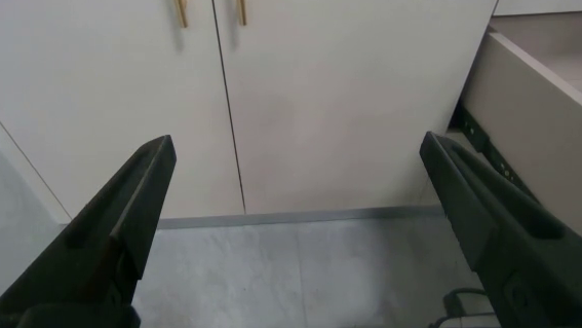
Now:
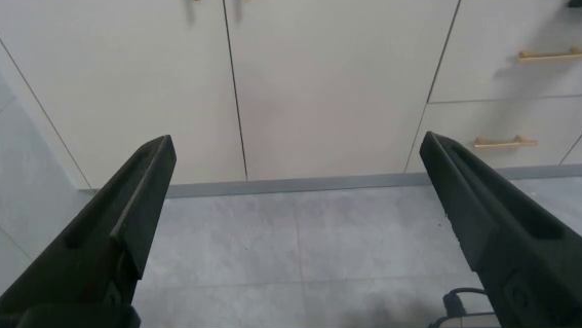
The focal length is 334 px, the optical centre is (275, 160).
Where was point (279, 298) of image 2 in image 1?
out of view
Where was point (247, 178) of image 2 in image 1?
[246, 211]
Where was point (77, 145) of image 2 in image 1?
[56, 180]
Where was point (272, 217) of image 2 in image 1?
[273, 252]
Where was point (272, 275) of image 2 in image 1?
[273, 320]
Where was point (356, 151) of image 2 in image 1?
[366, 184]
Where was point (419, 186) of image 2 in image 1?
[433, 217]
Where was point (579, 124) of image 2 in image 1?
out of view
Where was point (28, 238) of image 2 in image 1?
out of view
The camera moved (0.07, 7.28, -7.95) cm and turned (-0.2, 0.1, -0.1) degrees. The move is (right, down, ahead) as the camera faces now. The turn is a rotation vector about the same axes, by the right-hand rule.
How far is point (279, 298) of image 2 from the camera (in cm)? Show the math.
Same point in image 1: out of view, so can't triangulate
Estimated depth: about 78.2 cm
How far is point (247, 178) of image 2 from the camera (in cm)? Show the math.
Same point in image 1: (246, 211)
Lens distortion: small
Without the rotation = (246, 211) rotated by (0.2, -0.1, 0.1) degrees = (245, 210)
Shift in y = 210 - 178 = 32 px
Pixels from centre = 210 - 160 = 50 px
Depth = (focal length * move down - pixels from centre * move ahead) / shift = (334 * 7.28 - 50 * (-7.95)) / 32 = (2431.52 - (-397.5)) / 32 = 2829.02 / 32 = 88.4 cm
